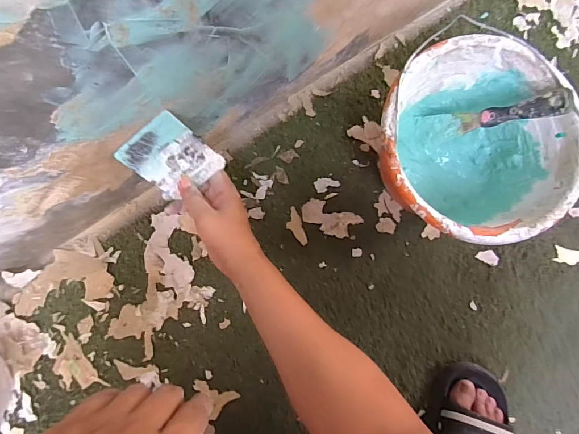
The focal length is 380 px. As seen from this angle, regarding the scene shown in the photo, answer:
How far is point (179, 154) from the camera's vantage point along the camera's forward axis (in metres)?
0.432

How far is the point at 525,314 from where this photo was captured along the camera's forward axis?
0.597 meters

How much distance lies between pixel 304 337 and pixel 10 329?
436 millimetres

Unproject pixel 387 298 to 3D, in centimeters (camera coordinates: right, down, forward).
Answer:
(14.6, 12.2, 58.5)

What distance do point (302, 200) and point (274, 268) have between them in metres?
0.175

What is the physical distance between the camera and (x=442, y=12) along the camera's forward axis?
64.4 cm

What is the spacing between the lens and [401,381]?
0.574m

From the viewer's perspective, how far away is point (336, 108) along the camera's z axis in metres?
0.588

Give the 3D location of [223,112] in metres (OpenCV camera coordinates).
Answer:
(-0.086, -0.134, 0.483)

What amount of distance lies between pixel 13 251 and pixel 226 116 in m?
0.326

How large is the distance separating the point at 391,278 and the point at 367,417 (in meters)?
0.271

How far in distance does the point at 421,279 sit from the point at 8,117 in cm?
54.0

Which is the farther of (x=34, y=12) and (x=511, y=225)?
(x=511, y=225)

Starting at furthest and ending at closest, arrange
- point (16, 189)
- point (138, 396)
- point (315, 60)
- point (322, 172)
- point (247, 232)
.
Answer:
point (322, 172) > point (315, 60) > point (247, 232) > point (16, 189) > point (138, 396)

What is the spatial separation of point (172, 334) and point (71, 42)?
1.409 feet

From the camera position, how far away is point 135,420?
21.9cm

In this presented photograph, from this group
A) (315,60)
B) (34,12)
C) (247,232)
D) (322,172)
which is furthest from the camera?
(322,172)

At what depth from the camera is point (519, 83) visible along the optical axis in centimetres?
50.4

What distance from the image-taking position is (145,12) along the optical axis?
0.255 m

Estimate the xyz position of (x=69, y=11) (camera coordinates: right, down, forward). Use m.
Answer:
(-0.131, -0.122, 0.218)

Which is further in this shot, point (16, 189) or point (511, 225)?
point (511, 225)

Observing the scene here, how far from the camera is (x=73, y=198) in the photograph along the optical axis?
44.6 cm

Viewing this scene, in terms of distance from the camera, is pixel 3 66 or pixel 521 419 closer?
pixel 3 66
